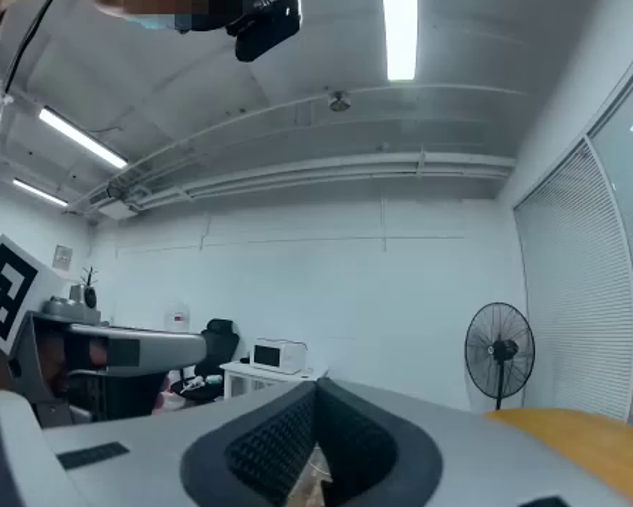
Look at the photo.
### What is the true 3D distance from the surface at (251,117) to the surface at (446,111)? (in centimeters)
around 239.8 centimeters

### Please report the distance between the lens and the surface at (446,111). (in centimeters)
around 198.2 centimeters

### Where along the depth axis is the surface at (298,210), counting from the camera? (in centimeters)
around 272.5 centimeters

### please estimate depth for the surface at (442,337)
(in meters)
around 1.906 meters

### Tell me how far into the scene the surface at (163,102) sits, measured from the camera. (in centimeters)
around 226.0 centimeters

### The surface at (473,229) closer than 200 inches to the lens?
yes

